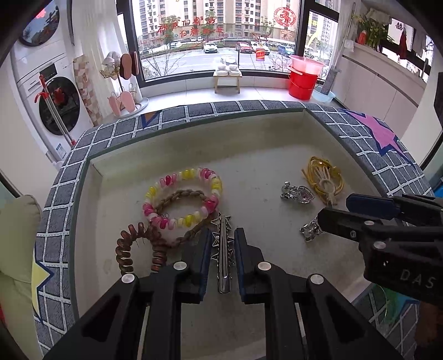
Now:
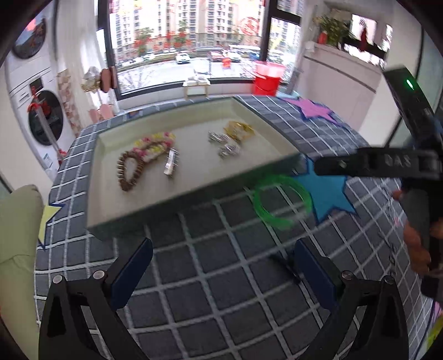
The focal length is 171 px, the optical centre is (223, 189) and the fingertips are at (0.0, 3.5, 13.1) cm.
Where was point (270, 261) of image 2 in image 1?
out of view
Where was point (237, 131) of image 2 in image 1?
[321, 178]
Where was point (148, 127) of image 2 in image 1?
[172, 149]
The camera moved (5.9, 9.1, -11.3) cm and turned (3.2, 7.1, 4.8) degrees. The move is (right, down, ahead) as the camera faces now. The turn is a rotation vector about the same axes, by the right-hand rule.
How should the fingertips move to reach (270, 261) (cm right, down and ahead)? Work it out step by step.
Same point in image 1: out of view, so can't triangulate
Depth ≈ 16.0 cm
Right of the camera ≈ 4.8 cm
Down from the camera ≈ 7.3 cm
Offset = (right, down, depth) - fingertips = (4.8, 7.3, 16.0) - (0.0, 3.5, 13.1) = (4.8, 3.8, 2.9) cm
Between the fingers? no
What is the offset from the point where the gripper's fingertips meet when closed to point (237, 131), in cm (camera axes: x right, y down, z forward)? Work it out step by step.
Same point in image 1: (321, 178)
Lens distortion: too large to triangulate
Depth ≈ 28.7 cm
Right of the camera ≈ 2.4 cm
Down from the camera ≈ -10.2 cm
Offset = (right, down, depth) - fingertips = (2.4, -10.2, 28.7) - (0.0, 3.5, 13.1) = (2.4, -13.7, 15.6) cm
Between the fingers? no
